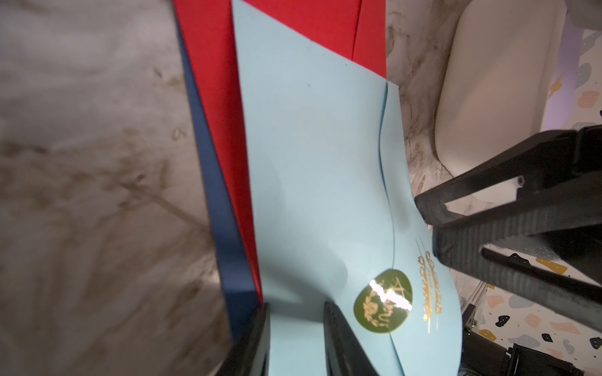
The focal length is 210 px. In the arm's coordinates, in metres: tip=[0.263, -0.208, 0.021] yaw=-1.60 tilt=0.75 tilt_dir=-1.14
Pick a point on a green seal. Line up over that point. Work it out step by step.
Green seal: pixel (383, 302)
Where the gripper would land: (297, 313)
Gap right in the image ≈ 0.028 m
Gap up in the image ≈ 0.006 m
Image right, in the arm's axes = (cos(yaw), sin(yaw)) = (cos(-1.60), sin(-1.60)) = (-0.029, -1.000)
Image up, in the arm's axes = (-sin(yaw), cos(yaw)) = (1.000, -0.029)
Move = gap right * image right + gap up * image up = 0.028 * (-0.029, -1.000) + 0.006 * (1.000, -0.029) = (0.005, -0.028) m
Goal = tip + move = (0.263, -0.208) + (0.005, -0.028) = (0.268, -0.236) m
Distance to move = sqrt(0.005^2 + (-0.028)^2) = 0.028 m
Lined up to begin with (within 0.02 m)? 0.028 >= 0.02, so no
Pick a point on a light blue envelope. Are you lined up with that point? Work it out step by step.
Light blue envelope: pixel (316, 111)
Where the gripper would land: (297, 313)
Gap right in the image ≈ 0.010 m
Gap up in the image ≈ 0.082 m
Image right, in the arm's axes = (cos(yaw), sin(yaw)) = (cos(-1.60), sin(-1.60)) = (-0.029, -1.000)
Image up, in the arm's axes = (-sin(yaw), cos(yaw)) = (1.000, -0.029)
Move = gap right * image right + gap up * image up = 0.010 * (-0.029, -1.000) + 0.082 * (1.000, -0.029) = (0.082, -0.012) m
Goal = tip + move = (0.263, -0.208) + (0.082, -0.012) = (0.345, -0.220) m
Distance to move = sqrt(0.082^2 + (-0.012)^2) = 0.083 m
Lined up (within 0.02 m)? 0.083 >= 0.02, so no
